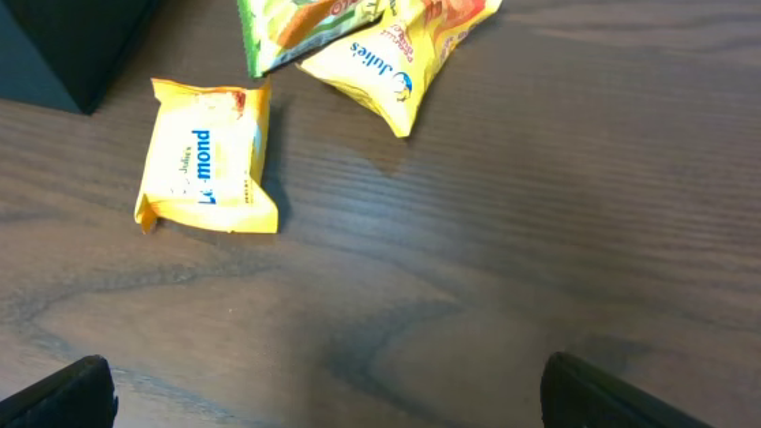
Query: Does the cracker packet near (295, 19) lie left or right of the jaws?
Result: My answer: left.
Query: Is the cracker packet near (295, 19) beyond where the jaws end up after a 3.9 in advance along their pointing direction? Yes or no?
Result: Yes
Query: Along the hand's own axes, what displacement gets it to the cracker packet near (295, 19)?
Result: Move 0.6 in to the left, 2.9 in up and 7.0 in forward.
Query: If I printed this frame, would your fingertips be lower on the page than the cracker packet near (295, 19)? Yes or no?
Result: Yes.
